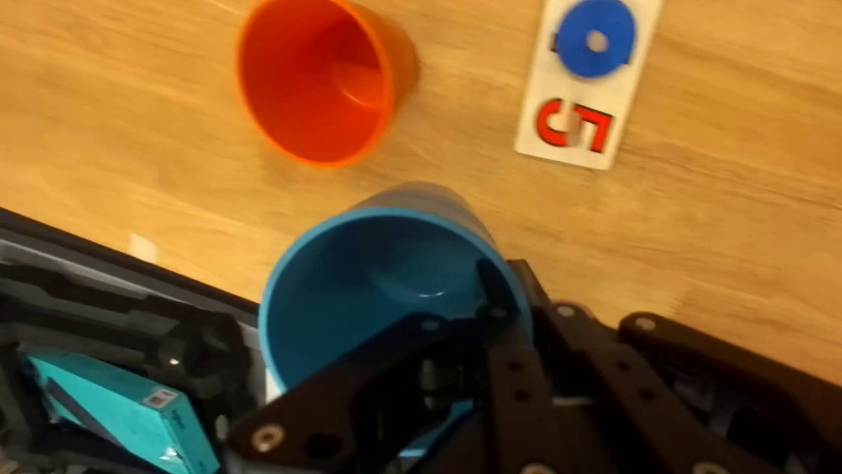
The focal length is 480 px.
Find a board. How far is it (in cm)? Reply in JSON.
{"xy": [594, 31], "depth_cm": 23.9}
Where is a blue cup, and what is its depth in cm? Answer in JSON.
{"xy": [381, 265], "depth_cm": 21.0}
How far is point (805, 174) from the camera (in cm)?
25.8
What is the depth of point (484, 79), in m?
0.280
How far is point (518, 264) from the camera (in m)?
0.163
